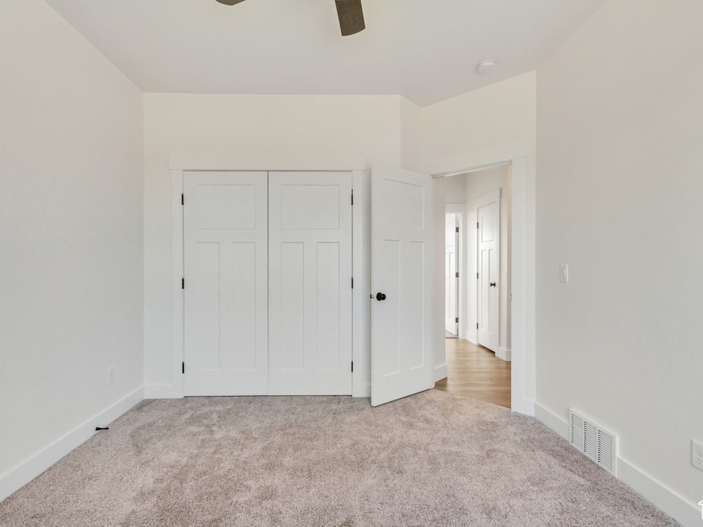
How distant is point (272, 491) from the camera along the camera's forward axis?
160 centimetres

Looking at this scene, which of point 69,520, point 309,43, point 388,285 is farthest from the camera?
point 388,285

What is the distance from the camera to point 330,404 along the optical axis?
262cm

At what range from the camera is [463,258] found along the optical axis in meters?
5.07

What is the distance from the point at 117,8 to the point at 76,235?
132 centimetres

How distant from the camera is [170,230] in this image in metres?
2.72

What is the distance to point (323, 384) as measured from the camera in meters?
2.80

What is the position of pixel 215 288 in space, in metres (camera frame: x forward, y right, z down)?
(2.75, -1.14, 0.21)

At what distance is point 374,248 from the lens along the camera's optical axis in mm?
2593

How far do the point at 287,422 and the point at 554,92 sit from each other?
114 inches

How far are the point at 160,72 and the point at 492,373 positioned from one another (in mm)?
3954

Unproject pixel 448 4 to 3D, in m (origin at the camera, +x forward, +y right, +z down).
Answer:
(1.84, 0.52, -1.40)

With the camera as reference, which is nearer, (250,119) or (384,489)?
(384,489)

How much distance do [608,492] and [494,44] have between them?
8.44 feet

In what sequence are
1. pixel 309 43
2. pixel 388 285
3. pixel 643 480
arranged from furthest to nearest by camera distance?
1. pixel 388 285
2. pixel 309 43
3. pixel 643 480

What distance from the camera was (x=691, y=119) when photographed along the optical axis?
1.47m

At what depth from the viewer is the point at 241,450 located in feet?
6.40

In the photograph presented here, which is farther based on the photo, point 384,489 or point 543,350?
point 543,350

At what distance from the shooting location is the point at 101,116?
2230mm

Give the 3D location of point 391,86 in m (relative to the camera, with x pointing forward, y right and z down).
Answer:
(2.72, 0.31, -1.42)

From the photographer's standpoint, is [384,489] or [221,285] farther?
[221,285]

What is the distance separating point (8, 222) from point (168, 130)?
1.51m

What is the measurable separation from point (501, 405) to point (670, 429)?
1.22 metres
